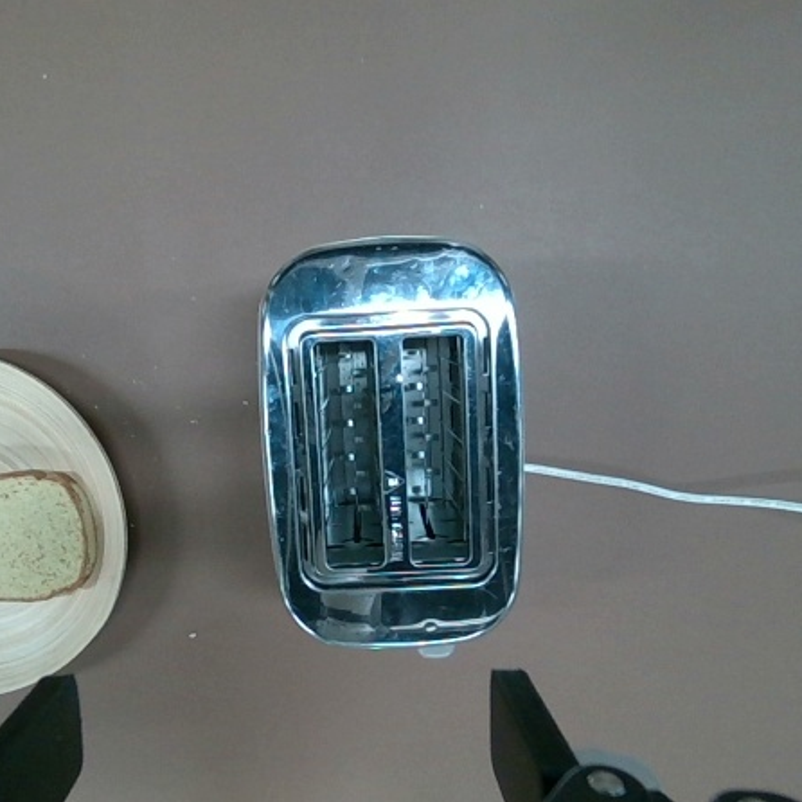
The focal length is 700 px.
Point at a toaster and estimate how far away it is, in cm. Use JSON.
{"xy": [389, 445], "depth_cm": 41.8}
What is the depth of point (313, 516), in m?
0.429
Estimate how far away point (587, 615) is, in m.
0.606
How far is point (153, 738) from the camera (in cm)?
64.6
